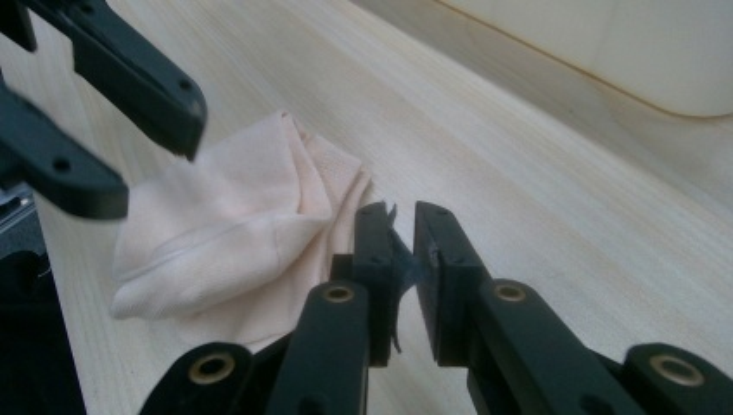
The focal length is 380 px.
The camera's distance to the point at (436, 381) comes out to 12.7 cm.
From the lens, the point at (609, 213) is about 14.3 cm away.
The difference in camera distance, the point at (187, 315) minus the point at (529, 377), is 11.0 cm.
The distance separating the point at (609, 213) and the point at (436, 381) is roughly 9.1 cm.
